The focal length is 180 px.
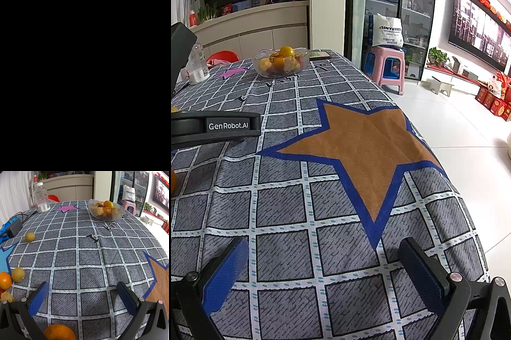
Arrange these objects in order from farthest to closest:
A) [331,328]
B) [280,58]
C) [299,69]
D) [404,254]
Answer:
[299,69], [280,58], [404,254], [331,328]

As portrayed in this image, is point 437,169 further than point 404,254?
Yes

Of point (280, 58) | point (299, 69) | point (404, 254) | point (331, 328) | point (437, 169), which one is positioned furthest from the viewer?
point (299, 69)

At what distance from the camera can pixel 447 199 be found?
0.13 meters

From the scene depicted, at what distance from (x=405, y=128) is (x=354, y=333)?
193 mm

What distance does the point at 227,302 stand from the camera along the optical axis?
73 millimetres

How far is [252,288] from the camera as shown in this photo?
3.30 inches

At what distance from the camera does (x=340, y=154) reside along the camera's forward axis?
0.542 ft

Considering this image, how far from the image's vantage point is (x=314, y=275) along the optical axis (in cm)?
9.5

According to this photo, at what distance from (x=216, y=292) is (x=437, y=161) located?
20.2 cm

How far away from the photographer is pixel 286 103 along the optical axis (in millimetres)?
234

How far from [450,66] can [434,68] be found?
46.1 centimetres

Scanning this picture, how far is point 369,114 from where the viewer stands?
21.1cm

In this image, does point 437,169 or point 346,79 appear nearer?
point 437,169

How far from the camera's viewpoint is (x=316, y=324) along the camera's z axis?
0.07 metres

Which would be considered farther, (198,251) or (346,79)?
(346,79)

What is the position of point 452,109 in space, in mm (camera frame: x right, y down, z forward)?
(1241, -688, 1641)

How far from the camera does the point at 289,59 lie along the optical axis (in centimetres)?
29.4

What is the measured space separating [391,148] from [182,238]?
0.20 m

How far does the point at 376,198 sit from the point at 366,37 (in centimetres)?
169.1

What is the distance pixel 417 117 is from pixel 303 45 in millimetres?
1117

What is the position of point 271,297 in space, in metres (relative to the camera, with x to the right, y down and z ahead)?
(-0.040, 0.076, 0.082)

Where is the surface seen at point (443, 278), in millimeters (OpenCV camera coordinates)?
(49, 48, 62)
